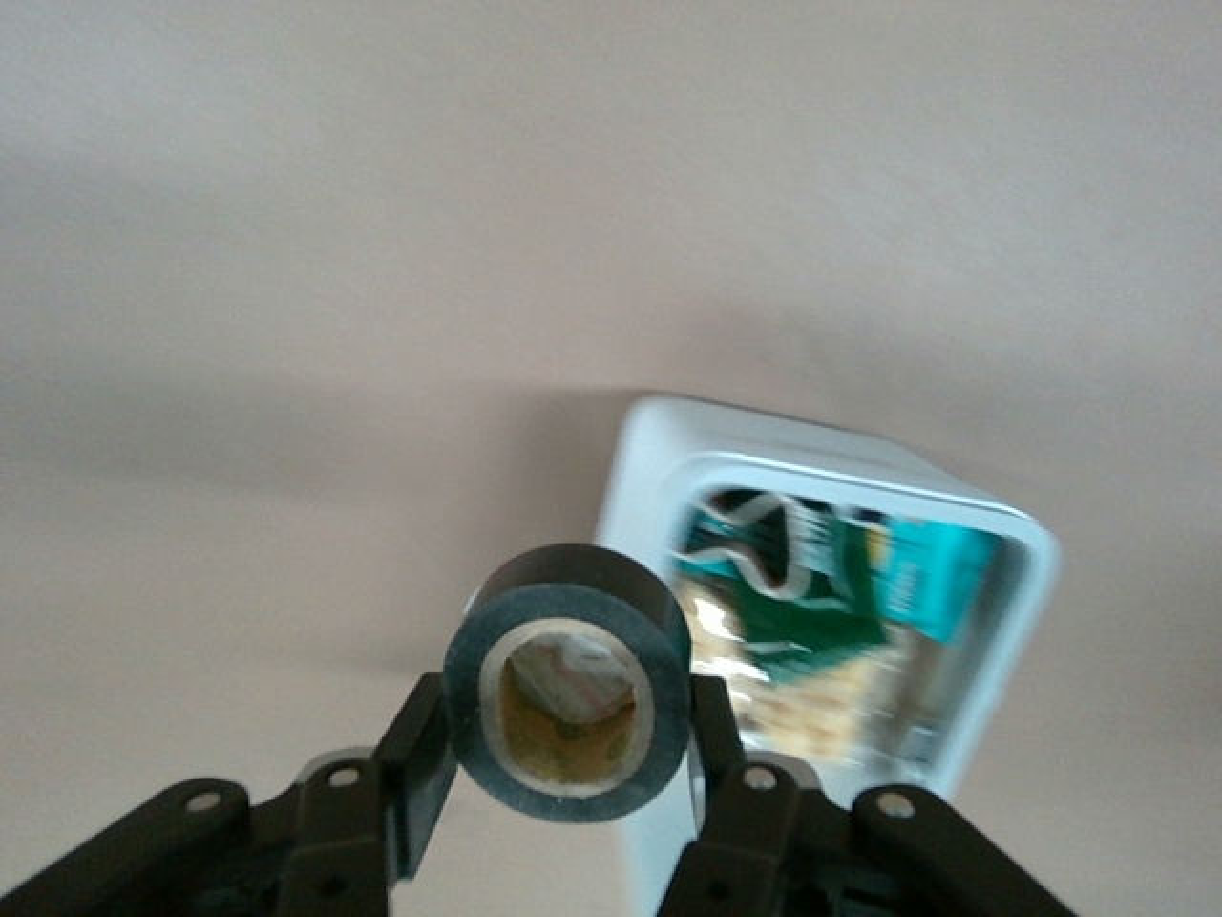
**Question:** the black tape roll, width
Answer in cm.
**Answer:** 4.6

